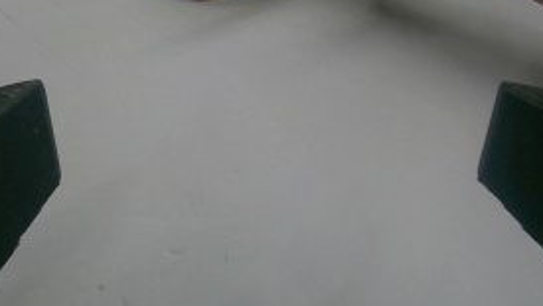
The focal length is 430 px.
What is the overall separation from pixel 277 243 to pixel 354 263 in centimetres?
3.0

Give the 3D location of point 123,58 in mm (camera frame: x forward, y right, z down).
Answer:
(232, -83, -53)

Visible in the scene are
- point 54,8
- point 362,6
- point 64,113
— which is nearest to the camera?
point 64,113

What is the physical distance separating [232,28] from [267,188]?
134 mm

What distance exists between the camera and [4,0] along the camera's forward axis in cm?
24.8

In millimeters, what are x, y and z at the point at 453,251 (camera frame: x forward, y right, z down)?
(184, 74, 40)

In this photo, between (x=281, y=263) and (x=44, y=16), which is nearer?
(x=281, y=263)

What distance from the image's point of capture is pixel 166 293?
14.6 cm

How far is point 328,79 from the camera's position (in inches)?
10.06

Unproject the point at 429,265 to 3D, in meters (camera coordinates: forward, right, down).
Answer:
(0.176, 0.062, 0.044)

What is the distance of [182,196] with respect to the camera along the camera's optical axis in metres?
0.17

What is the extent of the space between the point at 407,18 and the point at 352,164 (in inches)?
7.31

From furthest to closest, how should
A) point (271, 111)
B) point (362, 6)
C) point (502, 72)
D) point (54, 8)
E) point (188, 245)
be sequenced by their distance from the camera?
point (362, 6)
point (502, 72)
point (54, 8)
point (271, 111)
point (188, 245)

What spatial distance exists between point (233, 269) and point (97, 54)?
5.74 inches

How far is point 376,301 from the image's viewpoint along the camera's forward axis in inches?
6.32

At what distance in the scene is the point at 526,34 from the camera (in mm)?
364

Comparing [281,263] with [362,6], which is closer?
[281,263]

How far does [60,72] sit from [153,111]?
56 mm

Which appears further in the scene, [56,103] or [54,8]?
[54,8]

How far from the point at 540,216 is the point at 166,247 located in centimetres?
11.8

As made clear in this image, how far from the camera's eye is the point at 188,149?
194mm

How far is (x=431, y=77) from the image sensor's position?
28.1 centimetres

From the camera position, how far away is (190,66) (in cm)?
23.8
